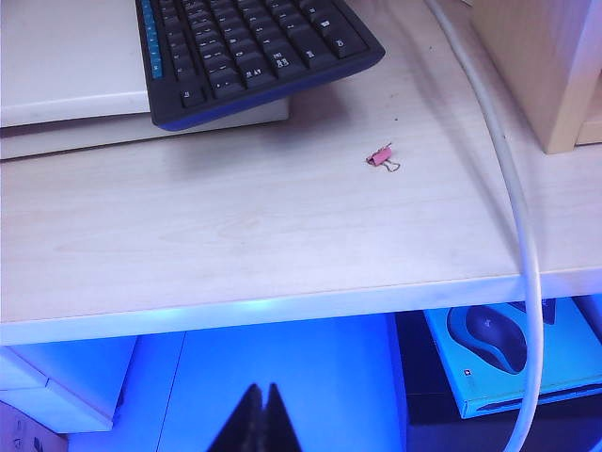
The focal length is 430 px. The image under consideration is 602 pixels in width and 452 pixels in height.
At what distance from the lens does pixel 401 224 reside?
25.3 centimetres

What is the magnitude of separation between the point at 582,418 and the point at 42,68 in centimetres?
59.1

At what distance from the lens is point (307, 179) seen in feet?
0.963

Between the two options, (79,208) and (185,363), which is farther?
(185,363)

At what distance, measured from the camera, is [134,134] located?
0.345 meters

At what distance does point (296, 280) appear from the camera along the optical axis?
0.238 meters

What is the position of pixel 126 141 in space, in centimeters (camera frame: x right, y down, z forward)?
(-15.2, -7.0, 36.2)

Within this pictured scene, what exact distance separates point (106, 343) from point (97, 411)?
14.1 cm

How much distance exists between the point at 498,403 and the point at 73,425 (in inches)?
33.06

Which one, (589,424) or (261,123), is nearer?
(261,123)

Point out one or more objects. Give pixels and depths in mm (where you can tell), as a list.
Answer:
- small pink binder clip (381, 156): 295 mm
- pale cable (513, 198)

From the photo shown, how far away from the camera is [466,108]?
318mm

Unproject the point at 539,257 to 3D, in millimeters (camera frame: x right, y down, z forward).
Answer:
(121, 17, 223)

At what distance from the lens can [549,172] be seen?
0.854ft

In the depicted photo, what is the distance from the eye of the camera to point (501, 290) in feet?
0.739

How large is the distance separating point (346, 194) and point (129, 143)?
200mm

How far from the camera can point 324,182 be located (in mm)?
289

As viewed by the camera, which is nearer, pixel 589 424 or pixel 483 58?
pixel 483 58
